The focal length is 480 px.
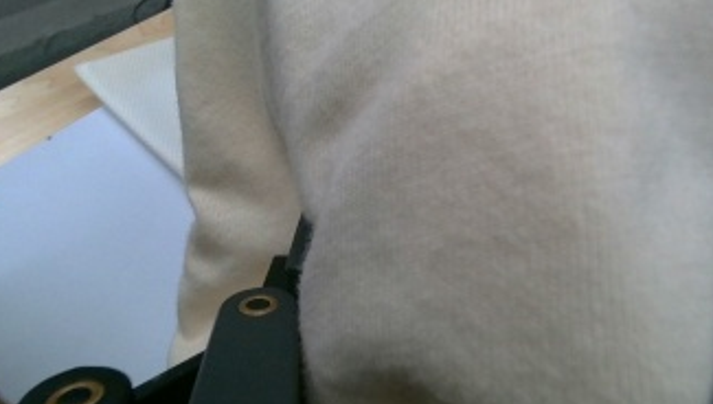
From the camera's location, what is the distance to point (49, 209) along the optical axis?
0.34 meters

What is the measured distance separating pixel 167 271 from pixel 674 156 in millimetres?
321

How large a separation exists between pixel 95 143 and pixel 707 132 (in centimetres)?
41.6

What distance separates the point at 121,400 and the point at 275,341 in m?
0.02

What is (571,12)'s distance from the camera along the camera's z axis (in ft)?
0.21

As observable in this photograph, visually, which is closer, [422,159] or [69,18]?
[422,159]

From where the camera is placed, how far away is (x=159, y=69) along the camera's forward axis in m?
0.46

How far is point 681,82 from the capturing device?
0.06 metres

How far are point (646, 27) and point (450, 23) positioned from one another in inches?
1.01

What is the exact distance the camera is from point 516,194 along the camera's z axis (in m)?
0.06

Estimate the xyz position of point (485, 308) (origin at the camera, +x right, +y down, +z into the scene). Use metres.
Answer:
(0.016, 0.014, 0.060)

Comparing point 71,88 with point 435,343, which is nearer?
point 435,343

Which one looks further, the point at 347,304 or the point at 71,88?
the point at 71,88

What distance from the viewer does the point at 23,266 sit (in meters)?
0.31

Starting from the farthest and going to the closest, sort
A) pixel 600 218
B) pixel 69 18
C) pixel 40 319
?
pixel 69 18 → pixel 40 319 → pixel 600 218

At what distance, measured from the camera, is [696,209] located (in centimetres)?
6.0

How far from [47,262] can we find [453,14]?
33.9cm

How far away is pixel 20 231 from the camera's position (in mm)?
329

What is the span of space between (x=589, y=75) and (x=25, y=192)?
0.40 m

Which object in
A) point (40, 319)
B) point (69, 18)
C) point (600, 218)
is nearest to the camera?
point (600, 218)

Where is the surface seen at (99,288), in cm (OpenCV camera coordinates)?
(-16.9, 5.7, 31.2)

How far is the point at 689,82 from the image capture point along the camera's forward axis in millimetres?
64

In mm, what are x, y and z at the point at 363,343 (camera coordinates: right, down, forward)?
(1, 20, 68)
